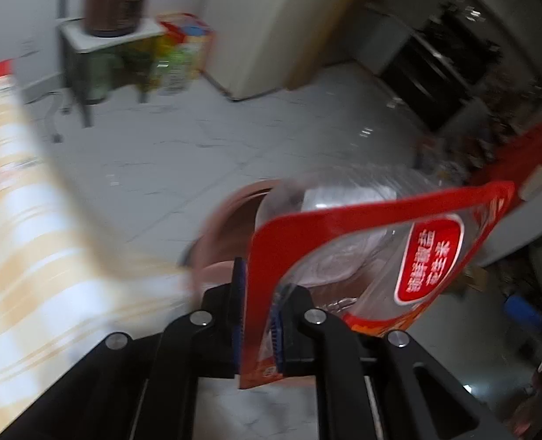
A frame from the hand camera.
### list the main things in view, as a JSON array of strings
["black gripper fingers", "clear plastic wrapper with red edges", "brownish-pink round container", "yellow and white checked cloth", "grey tiled floor", "pale cabinet-like block"]

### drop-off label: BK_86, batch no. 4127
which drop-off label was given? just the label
BK_86

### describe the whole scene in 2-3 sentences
A black gripper is holding a clear plastic wrapper with red edges and a red label over a brownish-pink round container on a grey tiled floor. A yellow and white checked cloth covers a surface on the left. The background is blurry, with a pale cabinet-like block and some dark and red items.

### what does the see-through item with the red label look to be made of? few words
thin clear plastic

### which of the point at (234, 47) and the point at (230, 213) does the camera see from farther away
It's the point at (234, 47).

